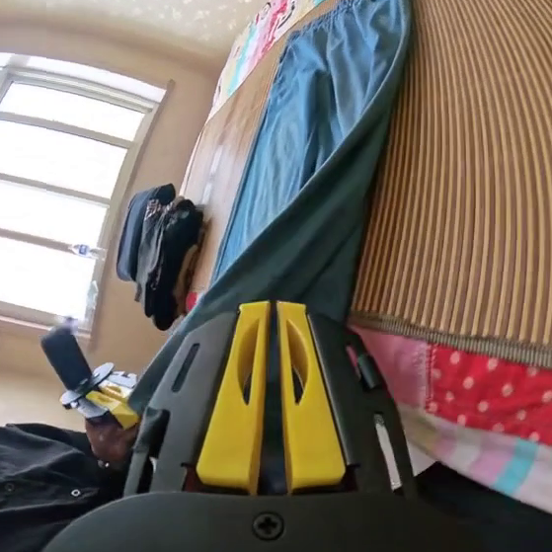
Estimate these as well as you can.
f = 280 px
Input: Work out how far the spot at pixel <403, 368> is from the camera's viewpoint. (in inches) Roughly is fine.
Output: 9 in
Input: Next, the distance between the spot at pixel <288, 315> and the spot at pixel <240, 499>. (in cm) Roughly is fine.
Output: 8 cm
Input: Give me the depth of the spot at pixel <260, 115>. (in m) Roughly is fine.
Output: 0.68 m
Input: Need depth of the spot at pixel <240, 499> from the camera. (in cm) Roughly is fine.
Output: 4 cm
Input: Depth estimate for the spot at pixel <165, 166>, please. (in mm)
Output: 1816 mm
